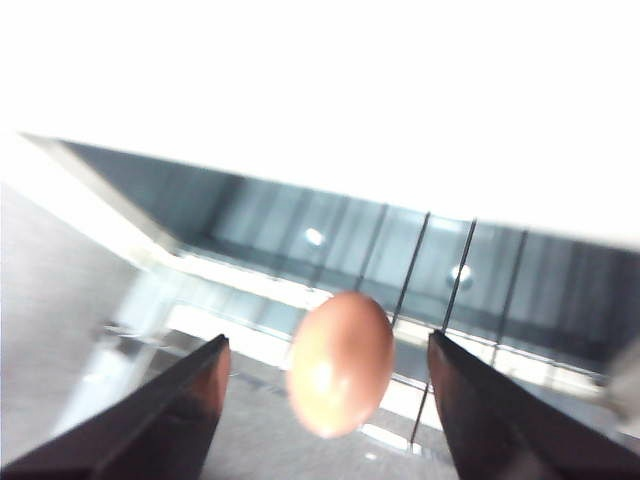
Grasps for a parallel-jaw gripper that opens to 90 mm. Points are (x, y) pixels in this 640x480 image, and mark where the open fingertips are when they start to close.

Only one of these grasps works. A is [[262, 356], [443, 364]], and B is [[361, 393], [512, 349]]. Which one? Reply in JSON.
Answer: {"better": "A", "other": "finger_hits_object"}

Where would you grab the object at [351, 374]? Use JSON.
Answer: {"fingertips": [[279, 362], [421, 367]]}

